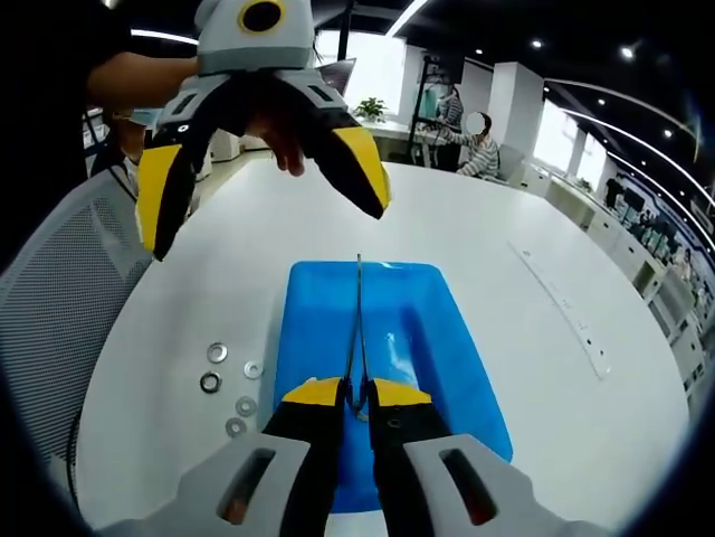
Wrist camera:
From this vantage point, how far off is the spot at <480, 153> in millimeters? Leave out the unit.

1561

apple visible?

no

